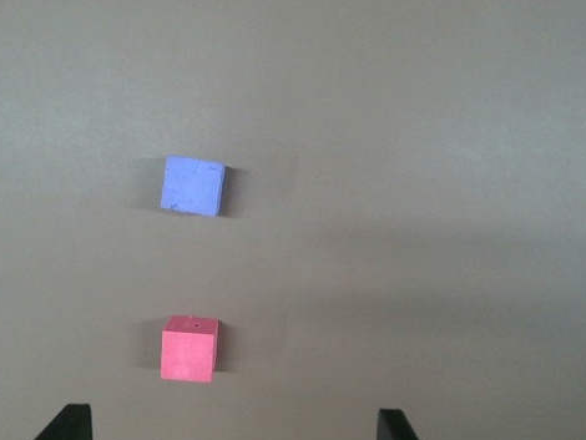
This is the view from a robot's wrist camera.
How far back from the lens is the point at [279, 314]? Answer in centimeters. Round it. Don't use digits.
Sixty-one centimetres
Checking: how far is the point at [496, 104] from my camera right now? Answer in centimeters. Round it. Don't use digits.
Sixty-one centimetres
How far away does the point at [420, 332] sit from the point where this was shot? Answer in centimeters. Round it. Don't use digits.
Sixty-two centimetres
What depth does the camera see the point at [67, 132] at? Answer in centimeters. Round it. Don't use digits.
Fifty-seven centimetres
Does the point at [175, 147] lie beyond 40 centimetres of the camera?
Yes
